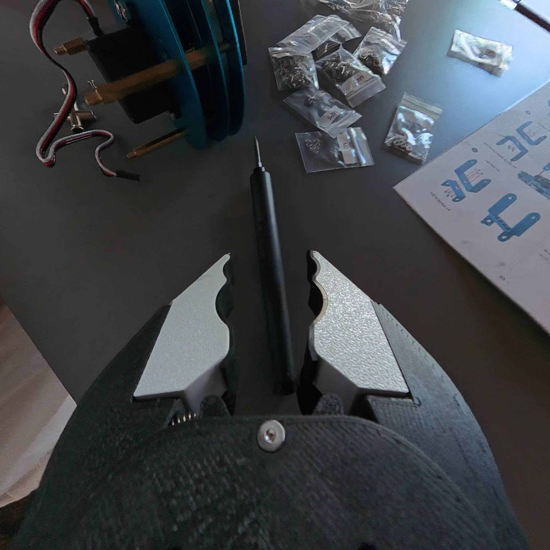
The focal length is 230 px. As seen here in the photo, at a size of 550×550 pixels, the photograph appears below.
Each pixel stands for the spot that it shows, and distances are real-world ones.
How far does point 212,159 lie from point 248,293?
0.382 ft

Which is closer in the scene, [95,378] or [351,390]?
[351,390]

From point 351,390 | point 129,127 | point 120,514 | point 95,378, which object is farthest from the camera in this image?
point 129,127

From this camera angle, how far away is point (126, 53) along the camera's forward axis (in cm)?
12.1

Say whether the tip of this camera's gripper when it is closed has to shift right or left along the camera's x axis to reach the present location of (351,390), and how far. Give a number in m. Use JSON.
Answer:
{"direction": "right", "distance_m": 0.023}

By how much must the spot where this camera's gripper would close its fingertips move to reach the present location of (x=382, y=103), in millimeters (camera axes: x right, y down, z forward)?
(104, -150, 67)

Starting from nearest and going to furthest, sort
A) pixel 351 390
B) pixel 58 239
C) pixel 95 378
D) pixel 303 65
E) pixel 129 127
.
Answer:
pixel 351 390 < pixel 95 378 < pixel 58 239 < pixel 129 127 < pixel 303 65

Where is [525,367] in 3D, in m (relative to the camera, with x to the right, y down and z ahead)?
(0.178, 0.065, 0.164)

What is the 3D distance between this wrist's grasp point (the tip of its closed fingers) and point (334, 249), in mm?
54

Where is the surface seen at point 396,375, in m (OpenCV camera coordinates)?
(0.035, 0.029, 0.066)

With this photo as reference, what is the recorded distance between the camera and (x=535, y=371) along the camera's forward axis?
163 millimetres

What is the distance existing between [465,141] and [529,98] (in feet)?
0.34

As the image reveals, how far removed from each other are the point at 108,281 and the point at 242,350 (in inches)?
4.05

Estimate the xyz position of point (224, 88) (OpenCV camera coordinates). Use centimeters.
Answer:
(-2.8, -10.2, 12.6)

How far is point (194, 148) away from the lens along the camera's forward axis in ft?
0.62

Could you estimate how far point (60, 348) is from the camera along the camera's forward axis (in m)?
0.14

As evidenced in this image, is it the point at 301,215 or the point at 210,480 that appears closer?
the point at 210,480

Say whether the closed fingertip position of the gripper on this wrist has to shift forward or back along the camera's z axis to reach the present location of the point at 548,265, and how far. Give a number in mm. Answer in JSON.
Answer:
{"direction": "forward", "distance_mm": 27}

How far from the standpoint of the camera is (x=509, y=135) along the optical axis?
0.723 ft

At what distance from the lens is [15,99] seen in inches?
7.50

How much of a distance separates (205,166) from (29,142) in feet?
0.45

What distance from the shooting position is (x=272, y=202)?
0.17 meters

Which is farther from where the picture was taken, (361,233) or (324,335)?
(361,233)

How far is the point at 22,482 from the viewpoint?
154 mm

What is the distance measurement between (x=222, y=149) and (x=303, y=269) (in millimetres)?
121

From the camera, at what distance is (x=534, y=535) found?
0.14m

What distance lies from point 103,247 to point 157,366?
13.6cm
